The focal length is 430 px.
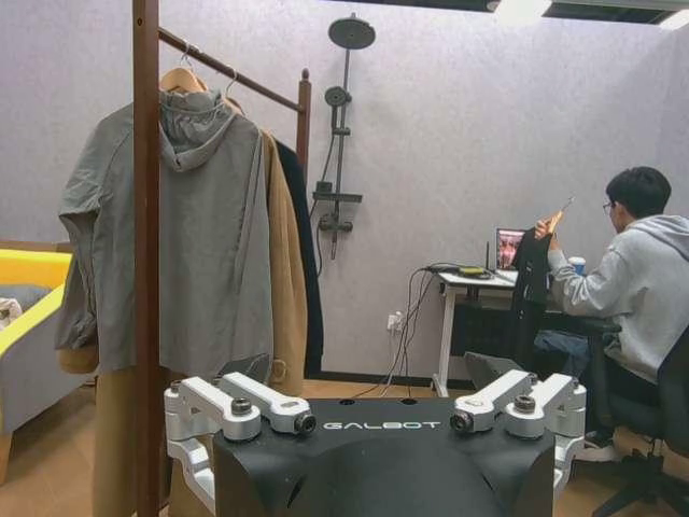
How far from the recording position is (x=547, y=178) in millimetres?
2436

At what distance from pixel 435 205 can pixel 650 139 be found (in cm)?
128.3

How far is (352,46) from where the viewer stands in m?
2.10

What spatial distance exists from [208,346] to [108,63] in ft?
7.05

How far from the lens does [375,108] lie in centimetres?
239.1

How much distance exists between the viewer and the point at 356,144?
7.926 feet

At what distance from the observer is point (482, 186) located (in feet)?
8.02

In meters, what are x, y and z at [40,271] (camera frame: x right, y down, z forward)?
(-1.538, 0.036, 2.108)

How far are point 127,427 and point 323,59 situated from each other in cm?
206.6

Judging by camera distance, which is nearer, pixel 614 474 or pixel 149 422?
pixel 149 422

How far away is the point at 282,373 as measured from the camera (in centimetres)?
99.5

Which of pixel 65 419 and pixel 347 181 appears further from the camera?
pixel 347 181

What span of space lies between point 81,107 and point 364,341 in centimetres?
211.7

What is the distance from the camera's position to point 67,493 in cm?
142.9

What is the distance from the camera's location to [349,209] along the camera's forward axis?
2461mm

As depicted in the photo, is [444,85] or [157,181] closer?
[157,181]

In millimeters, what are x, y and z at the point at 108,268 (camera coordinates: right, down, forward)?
(-556, 9, 982)
